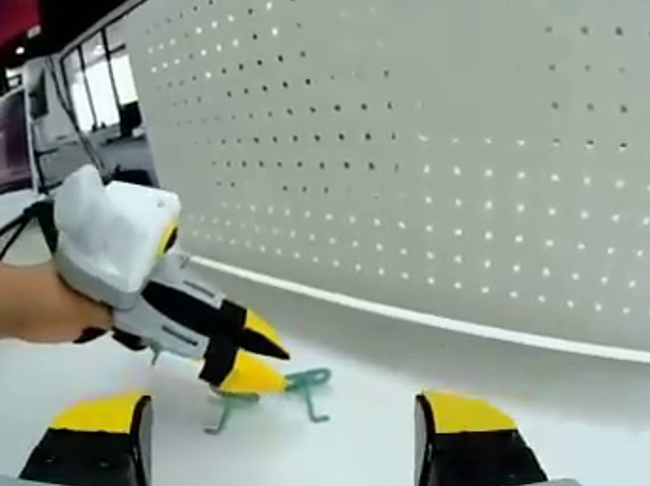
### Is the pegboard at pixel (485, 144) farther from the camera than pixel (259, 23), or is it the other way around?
pixel (259, 23)

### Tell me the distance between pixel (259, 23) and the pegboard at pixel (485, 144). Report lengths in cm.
22.6 centimeters

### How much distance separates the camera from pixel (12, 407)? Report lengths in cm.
29.4 centimeters

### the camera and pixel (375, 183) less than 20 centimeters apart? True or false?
false

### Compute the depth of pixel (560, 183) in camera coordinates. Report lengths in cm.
24.8 centimeters

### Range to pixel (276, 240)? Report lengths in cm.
44.4 centimeters

